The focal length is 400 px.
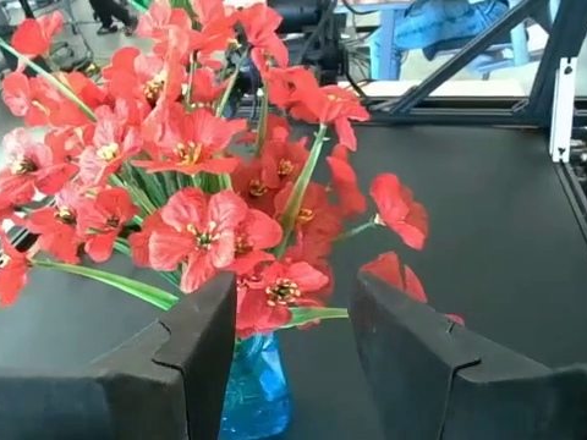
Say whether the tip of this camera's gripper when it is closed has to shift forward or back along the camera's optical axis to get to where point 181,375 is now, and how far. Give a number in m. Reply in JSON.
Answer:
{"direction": "back", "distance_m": 0.056}

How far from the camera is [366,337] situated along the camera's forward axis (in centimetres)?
9.4

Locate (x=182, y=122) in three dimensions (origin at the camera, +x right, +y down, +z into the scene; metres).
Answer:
(-0.036, -0.031, 0.125)

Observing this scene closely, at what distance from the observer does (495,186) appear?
591 mm

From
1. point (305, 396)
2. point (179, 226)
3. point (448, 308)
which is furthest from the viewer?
point (448, 308)

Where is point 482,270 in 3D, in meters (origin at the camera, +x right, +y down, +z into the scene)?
(0.217, 0.059, 0.474)

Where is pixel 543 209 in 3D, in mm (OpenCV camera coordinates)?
(328, -13, 546)

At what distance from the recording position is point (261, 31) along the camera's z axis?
0.162 meters

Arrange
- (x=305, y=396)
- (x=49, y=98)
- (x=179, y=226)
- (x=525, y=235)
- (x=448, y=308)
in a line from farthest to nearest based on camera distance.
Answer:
(x=525, y=235)
(x=448, y=308)
(x=305, y=396)
(x=49, y=98)
(x=179, y=226)

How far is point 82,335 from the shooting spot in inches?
17.26

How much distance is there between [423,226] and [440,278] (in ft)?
1.129

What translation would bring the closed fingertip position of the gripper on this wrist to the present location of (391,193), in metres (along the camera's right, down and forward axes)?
(0.036, -0.030, 0.044)

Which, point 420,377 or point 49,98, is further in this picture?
point 49,98

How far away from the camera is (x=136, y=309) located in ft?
1.521

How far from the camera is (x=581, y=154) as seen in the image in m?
0.706

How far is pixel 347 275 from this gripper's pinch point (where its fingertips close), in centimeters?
38.0

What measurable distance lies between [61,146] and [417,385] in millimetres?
158

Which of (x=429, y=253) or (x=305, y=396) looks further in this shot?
(x=429, y=253)

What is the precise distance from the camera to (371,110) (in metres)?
0.747

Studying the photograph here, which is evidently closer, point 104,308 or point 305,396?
point 305,396

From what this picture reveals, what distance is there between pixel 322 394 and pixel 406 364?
1.075 ft

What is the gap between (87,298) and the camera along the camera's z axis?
1.575ft

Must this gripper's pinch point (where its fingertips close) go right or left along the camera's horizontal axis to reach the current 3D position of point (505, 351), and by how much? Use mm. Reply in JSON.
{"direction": "right", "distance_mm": 34}

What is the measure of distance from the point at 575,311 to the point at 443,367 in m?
0.454

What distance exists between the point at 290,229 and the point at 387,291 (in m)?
0.073

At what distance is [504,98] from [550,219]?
0.301 meters

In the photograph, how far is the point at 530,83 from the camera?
70.0 centimetres
